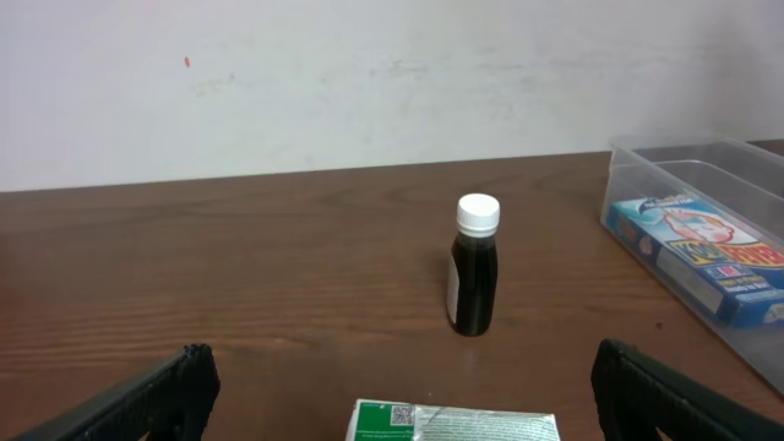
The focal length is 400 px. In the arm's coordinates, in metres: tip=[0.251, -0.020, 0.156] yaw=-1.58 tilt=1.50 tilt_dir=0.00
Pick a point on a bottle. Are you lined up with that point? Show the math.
Bottle: pixel (474, 259)
Going straight down, the gripper lands: below the image
Error right in the image ≈ 0.056 m
Error up in the image ≈ 0.171 m
Image right, in the arm's axes = (cos(yaw), sin(yaw)) = (cos(-1.58), sin(-1.58)) = (-0.009, -1.000)
Image up, in the arm's axes = (-sin(yaw), cos(yaw)) = (1.000, -0.009)
Move = error right * image right + error up * image up = 0.056 * (-0.009, -1.000) + 0.171 * (1.000, -0.009) = (0.170, -0.058) m
New position = tip + move = (0.251, -0.020) + (0.170, -0.058) = (0.421, -0.078) m
Distance to move = sqrt(0.170^2 + (-0.058)^2) = 0.180 m
Lined up (within 0.02 m)? 0.180 >= 0.02, so no
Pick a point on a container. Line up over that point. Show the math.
Container: pixel (701, 227)
Going straight down, the gripper lands: below the image
Error right in the image ≈ 0.249 m
Error up in the image ≈ 0.212 m
Image right, in the arm's axes = (cos(yaw), sin(yaw)) = (cos(-1.58), sin(-1.58)) = (-0.009, -1.000)
Image up, in the arm's axes = (-sin(yaw), cos(yaw)) = (1.000, -0.009)
Move = error right * image right + error up * image up = 0.249 * (-0.009, -1.000) + 0.212 * (1.000, -0.009) = (0.210, -0.251) m
New position = tip + move = (0.251, -0.020) + (0.210, -0.251) = (0.461, -0.271) m
Distance to move = sqrt(0.210^2 + (-0.251)^2) = 0.327 m
Lined up to begin with (within 0.02 m)? 0.327 >= 0.02, so no
